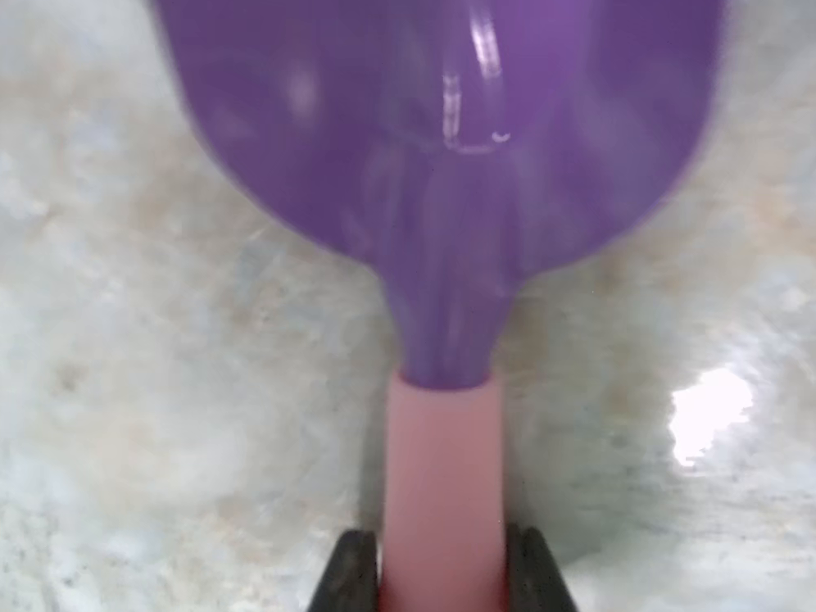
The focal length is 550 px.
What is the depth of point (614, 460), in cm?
9.1
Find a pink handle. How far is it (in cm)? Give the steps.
Position in the image: (442, 591)
Endpoints: (382, 558), (504, 556)
Span in the image = sqrt((504 - 382)^2 + (558 - 556)^2) = 122 px
Actual span ≈ 1.7 cm
Distance = focal length * actual span / span in the image = 550 * 1.7 / 122 = 7.7 cm
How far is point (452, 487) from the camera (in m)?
0.079
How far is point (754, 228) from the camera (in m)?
0.083
